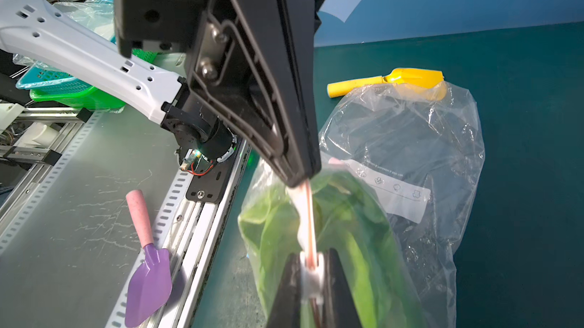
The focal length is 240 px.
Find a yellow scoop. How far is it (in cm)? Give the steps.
Position in the image: (386, 79)
Endpoints: (327, 86), (442, 75)
Apparent span = sqrt((442 - 327)**2 + (86 - 75)**2) = 116 px
Actual span ~ 21.3 cm
Distance from the camera = focal length * actual span / apparent span = 240 * 21.3 / 116 = 44.1 cm
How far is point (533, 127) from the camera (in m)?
0.354
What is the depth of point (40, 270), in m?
0.446
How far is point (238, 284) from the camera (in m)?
0.348
